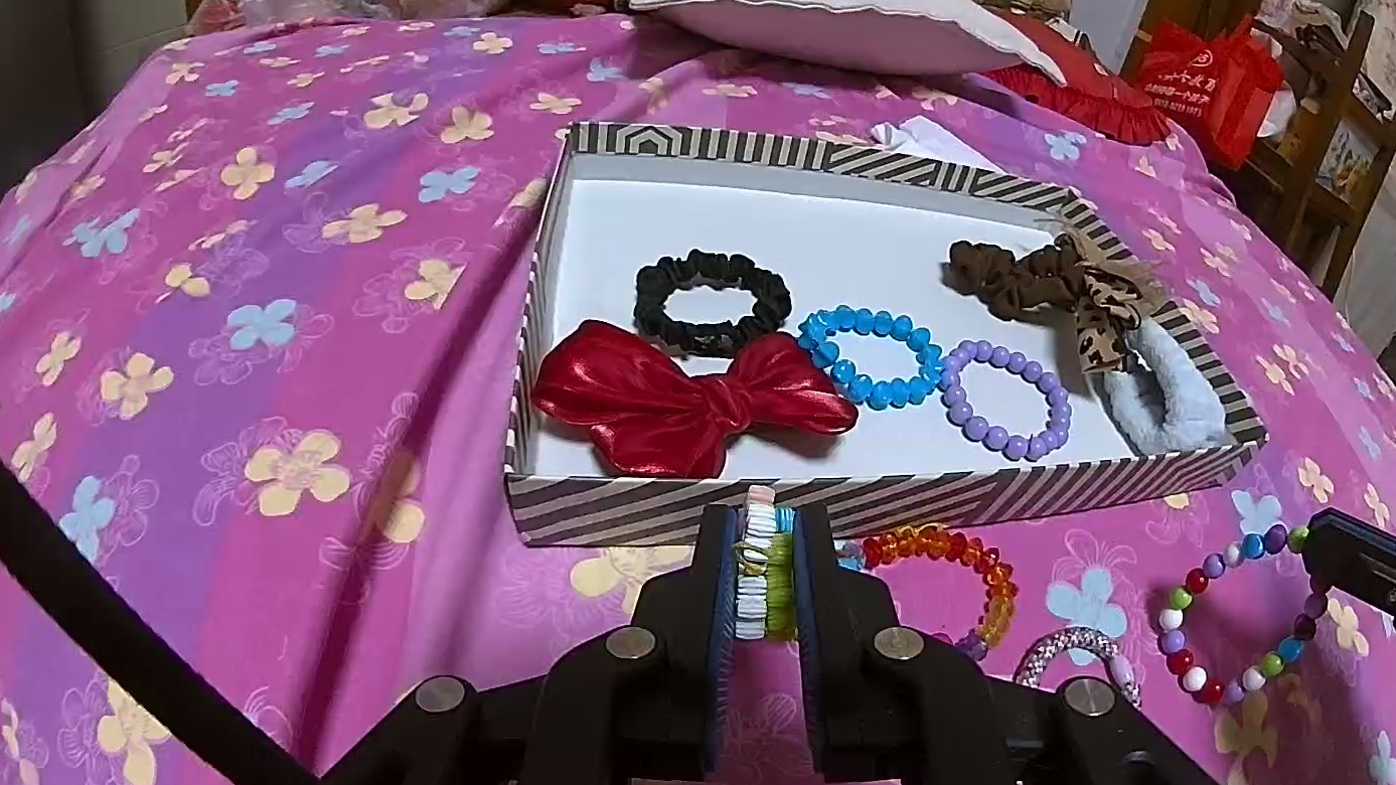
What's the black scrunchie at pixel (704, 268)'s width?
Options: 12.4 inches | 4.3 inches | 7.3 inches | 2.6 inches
2.6 inches
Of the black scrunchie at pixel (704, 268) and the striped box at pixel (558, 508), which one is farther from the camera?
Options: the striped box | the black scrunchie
the black scrunchie
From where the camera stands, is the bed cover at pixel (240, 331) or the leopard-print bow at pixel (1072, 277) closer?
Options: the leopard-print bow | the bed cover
the bed cover
